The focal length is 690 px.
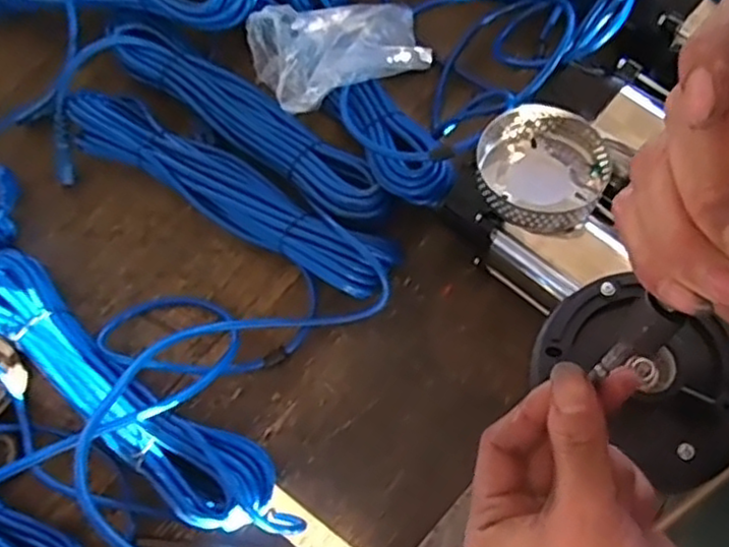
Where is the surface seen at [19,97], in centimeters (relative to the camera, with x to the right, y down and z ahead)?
(-36.6, -18.4, 82.2)

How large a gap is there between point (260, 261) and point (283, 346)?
0.096 m

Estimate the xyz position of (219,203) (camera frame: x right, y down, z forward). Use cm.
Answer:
(-13.3, -6.2, 67.6)

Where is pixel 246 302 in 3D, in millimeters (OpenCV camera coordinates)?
(-112, 31, 686)

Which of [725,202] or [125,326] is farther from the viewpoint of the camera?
[125,326]

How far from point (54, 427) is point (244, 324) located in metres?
0.211

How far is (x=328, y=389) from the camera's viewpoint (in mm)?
631

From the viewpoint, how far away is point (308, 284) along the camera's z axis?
25.90 inches

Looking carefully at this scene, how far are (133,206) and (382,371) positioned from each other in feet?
1.015

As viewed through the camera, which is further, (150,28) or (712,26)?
(150,28)

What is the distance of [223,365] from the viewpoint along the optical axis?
622mm

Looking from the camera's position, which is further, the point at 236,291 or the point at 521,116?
the point at 236,291

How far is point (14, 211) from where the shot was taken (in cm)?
76.5

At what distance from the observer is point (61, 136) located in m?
0.739

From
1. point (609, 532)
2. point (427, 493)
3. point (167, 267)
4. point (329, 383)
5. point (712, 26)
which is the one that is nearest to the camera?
point (712, 26)

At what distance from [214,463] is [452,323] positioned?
0.241 metres

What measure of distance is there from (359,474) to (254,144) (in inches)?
13.03

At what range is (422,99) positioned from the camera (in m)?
0.728

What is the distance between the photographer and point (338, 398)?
627 millimetres

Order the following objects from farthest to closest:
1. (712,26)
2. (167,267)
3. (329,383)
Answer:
(167,267) > (329,383) > (712,26)

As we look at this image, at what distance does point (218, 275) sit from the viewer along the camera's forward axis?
70.0 centimetres

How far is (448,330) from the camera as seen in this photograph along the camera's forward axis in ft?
2.067

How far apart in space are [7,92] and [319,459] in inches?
21.25
